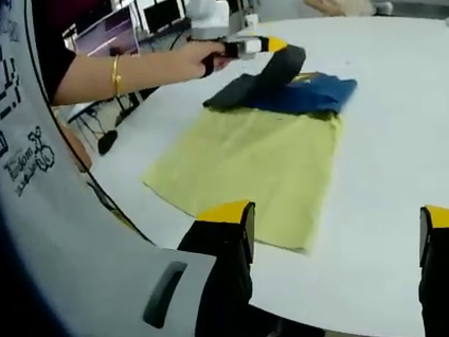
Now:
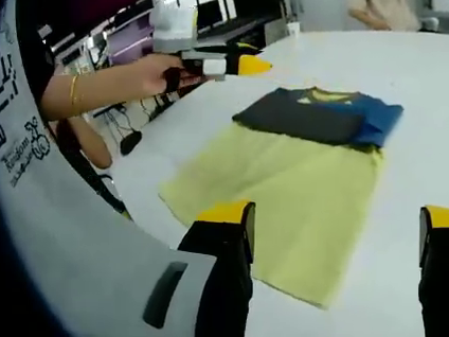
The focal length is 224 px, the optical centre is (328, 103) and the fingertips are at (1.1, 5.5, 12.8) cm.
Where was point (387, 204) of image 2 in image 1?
[347, 159]
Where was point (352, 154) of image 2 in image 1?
[314, 121]
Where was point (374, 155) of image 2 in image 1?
[333, 121]
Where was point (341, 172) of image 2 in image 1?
[306, 137]
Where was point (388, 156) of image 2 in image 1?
[345, 122]
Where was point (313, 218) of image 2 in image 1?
[286, 177]
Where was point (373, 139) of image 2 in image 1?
[331, 107]
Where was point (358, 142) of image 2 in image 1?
[318, 110]
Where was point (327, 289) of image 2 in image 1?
[305, 236]
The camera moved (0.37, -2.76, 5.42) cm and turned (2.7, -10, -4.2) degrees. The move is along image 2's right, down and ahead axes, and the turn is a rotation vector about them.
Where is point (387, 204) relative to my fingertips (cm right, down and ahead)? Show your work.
Same point in image 1: (347, 159)
Lens distortion: too large to triangulate
Estimated depth ≈ 27.5 cm
Right of the camera ≈ 8.0 cm
Down from the camera ≈ 13.7 cm
Offset = (right, down, depth) − fingertips = (8.0, 13.7, 27.5) − (1.1, 5.5, 12.8) = (6.9, 8.2, 14.7) cm
Between the fingers? no
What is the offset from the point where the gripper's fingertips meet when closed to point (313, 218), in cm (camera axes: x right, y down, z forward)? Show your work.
Same point in image 1: (286, 177)
Lens distortion: too large to triangulate
Estimated depth ≈ 26.9 cm
Right of the camera ≈ -1.9 cm
Down from the camera ≈ 15.3 cm
Offset = (right, down, depth) − fingertips = (-1.9, 15.3, 26.9) − (1.1, 5.5, 12.8) = (-3.0, 9.8, 14.1) cm
Between the fingers? no
